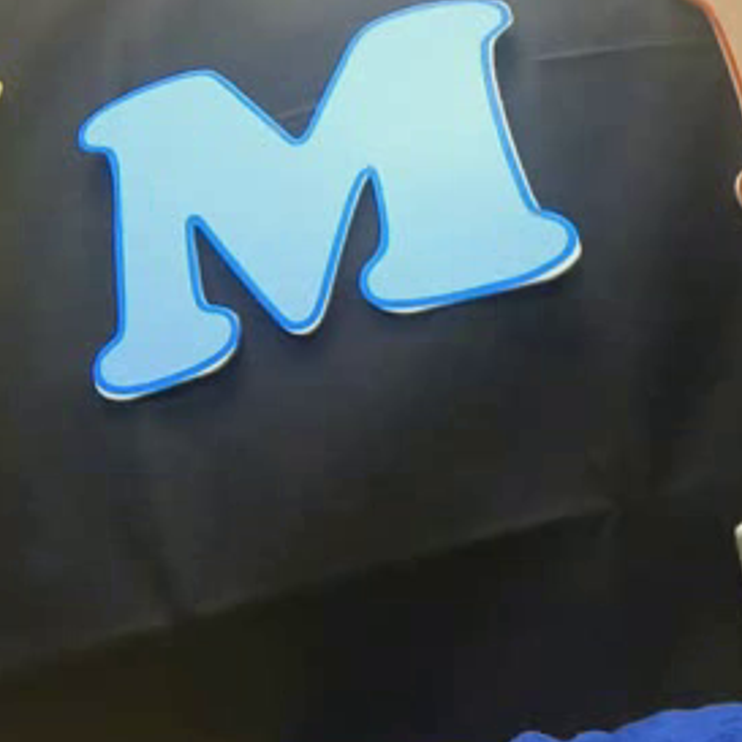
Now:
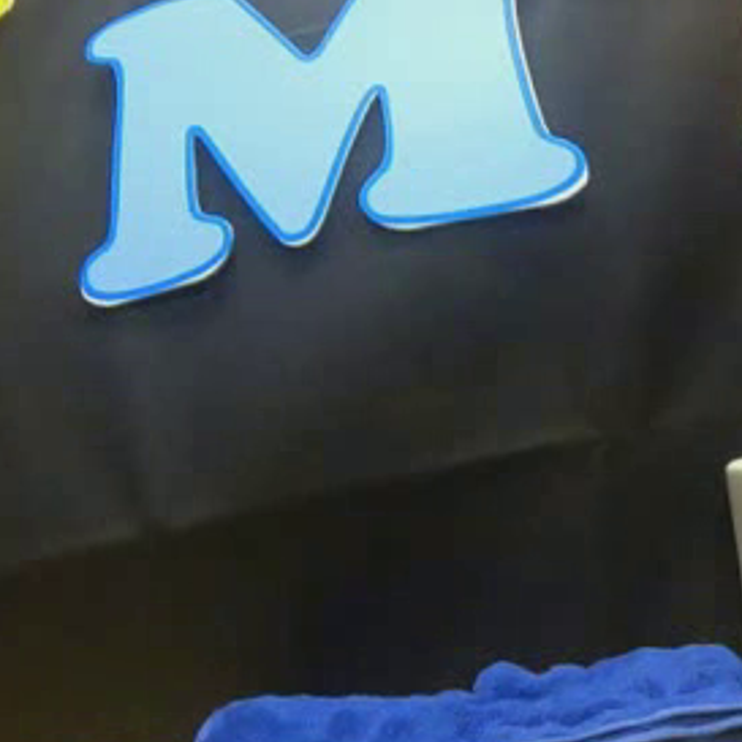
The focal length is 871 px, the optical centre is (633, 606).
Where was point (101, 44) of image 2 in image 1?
[93, 132]
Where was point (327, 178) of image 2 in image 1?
[327, 263]
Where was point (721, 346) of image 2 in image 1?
[722, 410]
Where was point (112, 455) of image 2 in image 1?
[139, 543]
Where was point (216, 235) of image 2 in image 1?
[223, 325]
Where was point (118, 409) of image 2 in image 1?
[140, 500]
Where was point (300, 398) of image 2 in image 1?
[317, 481]
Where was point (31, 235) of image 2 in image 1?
[42, 328]
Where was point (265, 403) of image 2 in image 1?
[283, 488]
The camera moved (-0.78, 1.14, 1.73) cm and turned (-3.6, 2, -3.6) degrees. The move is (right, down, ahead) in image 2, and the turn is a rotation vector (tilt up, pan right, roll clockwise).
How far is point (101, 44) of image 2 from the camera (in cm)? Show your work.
Same point in image 1: (93, 132)
Lens distortion: too large to triangulate
Depth ≈ 49.1 cm
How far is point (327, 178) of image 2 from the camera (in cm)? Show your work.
Same point in image 1: (327, 263)
Lens distortion: too large to triangulate
Depth ≈ 54.7 cm
